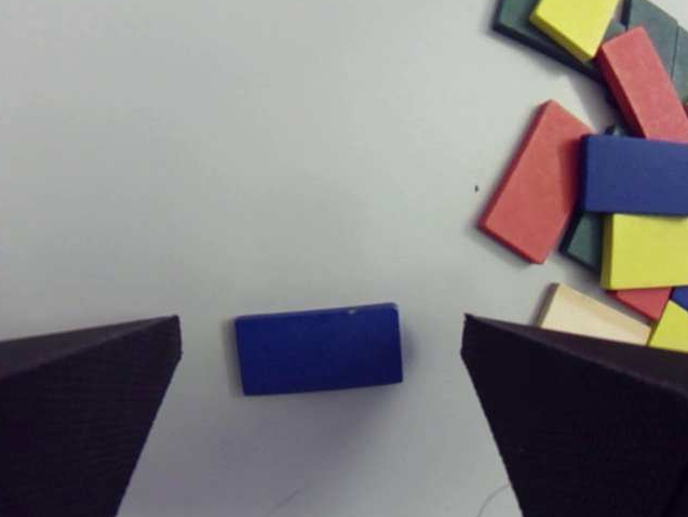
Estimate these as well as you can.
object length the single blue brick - 4.2 centimetres
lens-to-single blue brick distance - 12.3 centimetres
